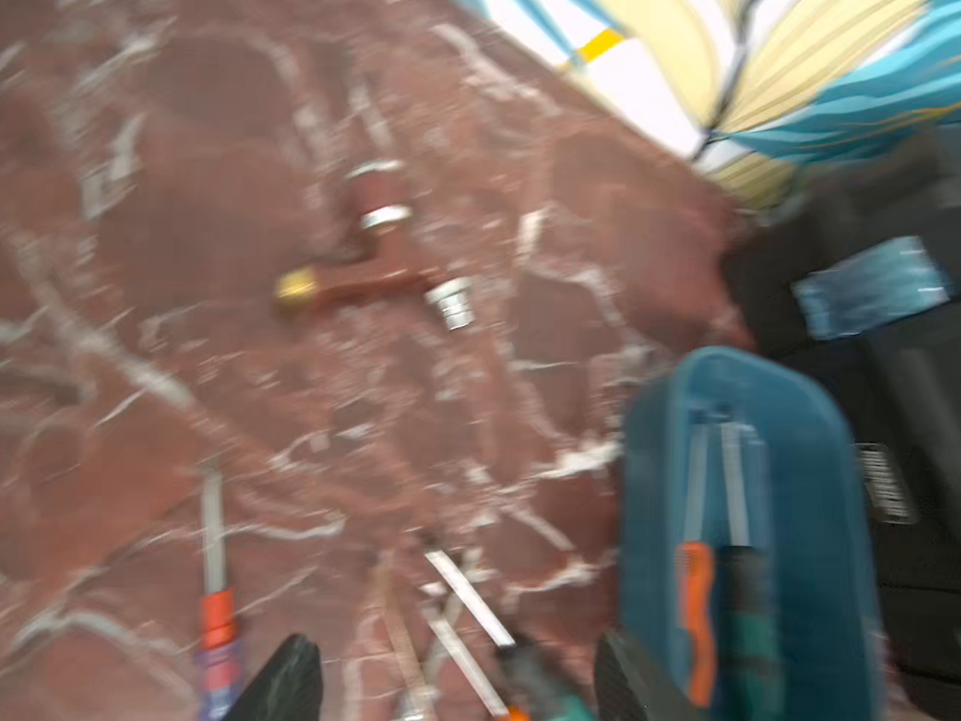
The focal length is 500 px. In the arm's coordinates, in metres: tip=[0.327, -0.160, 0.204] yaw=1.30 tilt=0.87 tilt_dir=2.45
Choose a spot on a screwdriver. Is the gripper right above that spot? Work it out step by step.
Screwdriver: pixel (560, 710)
Going straight down, the gripper lands at: (297, 578)
Gap right in the image ≈ 0.140 m
Gap up in the image ≈ -0.066 m
Image right, in the arm's axes = (cos(yaw), sin(yaw)) = (cos(1.30), sin(1.30)) = (0.267, 0.964)
Image up, in the arm's axes = (-sin(yaw), cos(yaw)) = (-0.964, 0.267)
Move = gap right × image right + gap up × image up = 0.140 × (0.267, 0.964) + (-0.066) × (-0.964, 0.267) = (0.101, 0.117) m
Goal = tip + move = (0.327, -0.160) + (0.101, 0.117) = (0.428, -0.043) m
Length of the move = √(0.101² + 0.117²) = 0.155 m
Lined up (within 0.02 m)? 0.155 ≥ 0.02, so no
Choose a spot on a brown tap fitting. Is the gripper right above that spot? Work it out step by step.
Brown tap fitting: pixel (401, 266)
Going straight down, the gripper lands at: (297, 578)
Gap right in the image ≈ 0.044 m
Gap up in the image ≈ 0.167 m
Image right, in the arm's axes = (cos(yaw), sin(yaw)) = (cos(1.30), sin(1.30)) = (0.267, 0.964)
Image up, in the arm's axes = (-sin(yaw), cos(yaw)) = (-0.964, 0.267)
Move = gap right × image right + gap up × image up = 0.044 × (0.267, 0.964) + 0.167 × (-0.964, 0.267) = (-0.149, 0.087) m
Goal = tip + move = (0.327, -0.160) + (-0.149, 0.087) = (0.178, -0.073) m
Length of the move = √((-0.149)² + 0.087²) = 0.173 m
Lined up (within 0.02 m)? 0.173 ≥ 0.02, so no
